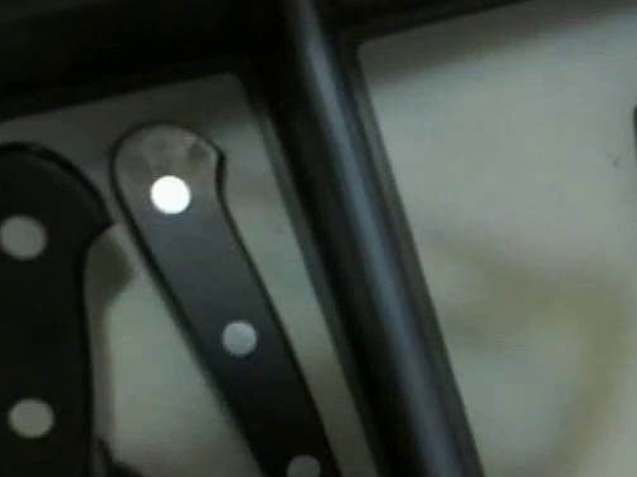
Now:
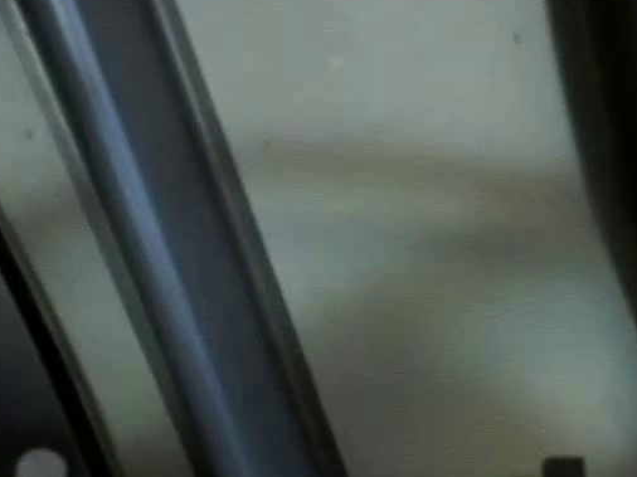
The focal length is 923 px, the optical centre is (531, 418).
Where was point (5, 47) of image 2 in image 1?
[266, 170]
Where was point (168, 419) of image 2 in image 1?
[361, 432]
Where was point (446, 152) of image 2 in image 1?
[563, 243]
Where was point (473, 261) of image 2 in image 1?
[579, 319]
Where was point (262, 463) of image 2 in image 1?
[451, 466]
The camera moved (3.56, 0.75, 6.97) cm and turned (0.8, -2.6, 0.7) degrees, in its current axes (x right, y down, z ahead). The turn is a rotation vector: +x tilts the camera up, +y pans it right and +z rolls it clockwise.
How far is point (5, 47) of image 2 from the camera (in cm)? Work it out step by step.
Match in image 1: (266, 170)
Lens distortion: small
With the camera's turn undone = (266, 170) rotated by (-0.8, 2.6, -0.7) degrees = (309, 190)
Disparity in x = 309 - 5 = 304 px
Pixels from centre = 309 - 531 = -222 px
Depth = (focal length * move right - pixels from centre * move ahead) / disparity = (923 * 3.56 - (-222) * 6.97) / 304 = (3285.88 - (-1547.34)) / 304 = 4833.22 / 304 = 15.9 cm
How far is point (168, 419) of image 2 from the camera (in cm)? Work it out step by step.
Match in image 1: (361, 432)
Lens distortion: small
With the camera's turn undone = (361, 432) rotated by (-0.8, 2.6, -0.7) degrees = (404, 447)
Disparity in x = 404 - 168 = 236 px
Pixels from centre = 404 - 531 = -127 px
Depth = (focal length * move right - pixels from centre * move ahead) / disparity = (923 * 3.56 - (-127) * 6.97) / 236 = (3285.88 - (-885.19)) / 236 = 4171.07 / 236 = 17.7 cm
